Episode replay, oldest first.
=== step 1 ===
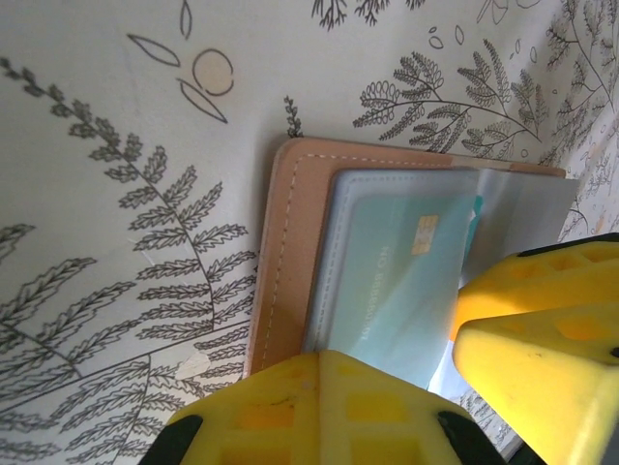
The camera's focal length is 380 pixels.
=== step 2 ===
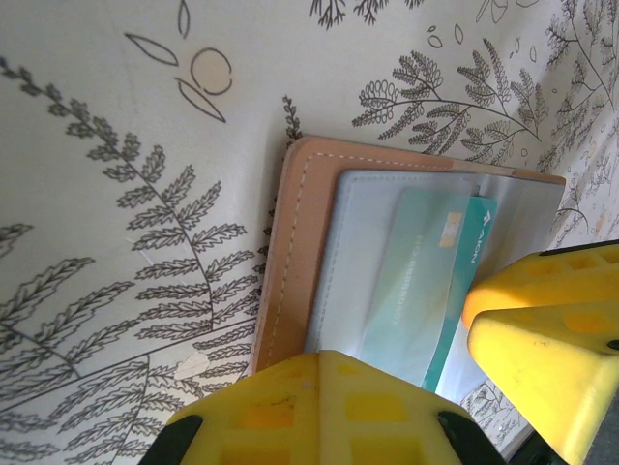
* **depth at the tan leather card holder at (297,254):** 0.081m
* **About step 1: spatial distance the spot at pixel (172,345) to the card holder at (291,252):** 0.030m
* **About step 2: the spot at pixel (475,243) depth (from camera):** 0.130m
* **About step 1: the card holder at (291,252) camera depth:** 0.080m
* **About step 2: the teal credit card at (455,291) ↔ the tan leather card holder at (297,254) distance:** 0.075m
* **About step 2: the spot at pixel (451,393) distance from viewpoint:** 0.165m
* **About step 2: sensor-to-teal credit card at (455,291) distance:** 0.132m
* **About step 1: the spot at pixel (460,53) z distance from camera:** 0.103m
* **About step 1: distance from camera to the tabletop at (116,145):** 0.057m
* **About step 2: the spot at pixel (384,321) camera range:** 0.109m
